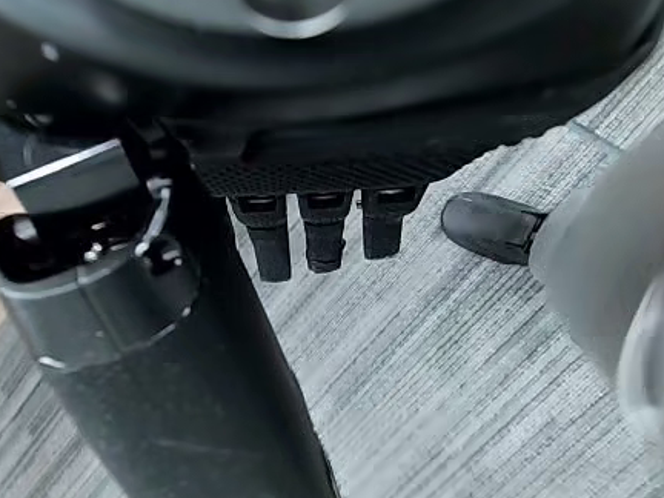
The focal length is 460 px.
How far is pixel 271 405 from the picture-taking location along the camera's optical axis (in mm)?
83

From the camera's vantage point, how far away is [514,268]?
0.570m

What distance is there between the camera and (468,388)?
570mm

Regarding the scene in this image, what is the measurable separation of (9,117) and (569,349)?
582 millimetres

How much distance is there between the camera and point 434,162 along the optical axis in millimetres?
78

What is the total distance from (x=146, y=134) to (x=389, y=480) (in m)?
0.612

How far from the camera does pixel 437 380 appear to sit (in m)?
0.581

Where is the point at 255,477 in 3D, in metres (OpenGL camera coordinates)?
(-0.014, -0.041, -0.079)

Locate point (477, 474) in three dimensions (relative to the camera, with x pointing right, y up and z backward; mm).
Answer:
(171, -267, -552)

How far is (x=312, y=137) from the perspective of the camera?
67mm

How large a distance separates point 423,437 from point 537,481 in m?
0.128

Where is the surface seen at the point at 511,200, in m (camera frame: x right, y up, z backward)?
(0.203, 0.053, -0.577)

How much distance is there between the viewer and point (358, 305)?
2.054 ft

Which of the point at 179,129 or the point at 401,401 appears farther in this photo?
the point at 401,401

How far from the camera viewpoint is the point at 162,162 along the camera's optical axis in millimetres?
64

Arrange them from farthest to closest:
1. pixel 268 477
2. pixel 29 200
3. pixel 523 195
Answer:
pixel 523 195
pixel 268 477
pixel 29 200

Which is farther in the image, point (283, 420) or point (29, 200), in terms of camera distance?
point (283, 420)

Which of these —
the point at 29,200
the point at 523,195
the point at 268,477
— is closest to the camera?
the point at 29,200

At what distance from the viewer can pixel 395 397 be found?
1.946 feet

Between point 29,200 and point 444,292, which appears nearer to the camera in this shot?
point 29,200

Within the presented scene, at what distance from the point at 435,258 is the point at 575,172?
0.171m

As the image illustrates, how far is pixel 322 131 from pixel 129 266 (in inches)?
1.24

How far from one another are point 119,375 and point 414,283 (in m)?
0.560
